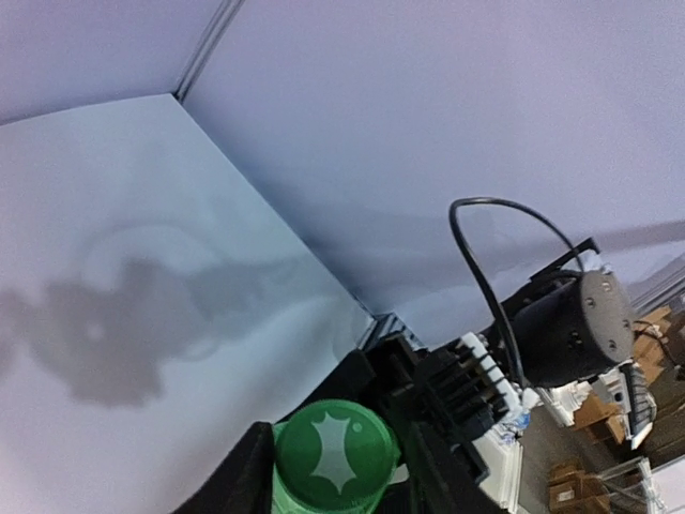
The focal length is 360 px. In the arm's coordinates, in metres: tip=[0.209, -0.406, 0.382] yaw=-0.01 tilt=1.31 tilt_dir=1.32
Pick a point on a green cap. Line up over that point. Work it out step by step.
Green cap: at (336, 450)
Where the gripper would land: (341, 440)
Error right in the image ≈ -0.011 m
Error up in the image ≈ -0.006 m
Image right, in the arm's axes = (cos(yaw), sin(yaw)) = (cos(-0.01), sin(-0.01)) = (1.000, -0.010)
Image up, in the arm's axes = (-sin(yaw), cos(yaw)) = (0.010, 1.000)
Move = error right · image right + error up · image up = -0.011 · (1.000, -0.010) + (-0.006) · (0.010, 1.000) = (-0.011, -0.006) m
Target = tip + move = (0.209, -0.406) + (-0.011, -0.006) = (0.198, -0.412) m
Length of the move = √((-0.011)² + (-0.006)²) = 0.013 m
Lined up to begin with (within 0.02 m)? 0.013 < 0.02, so yes
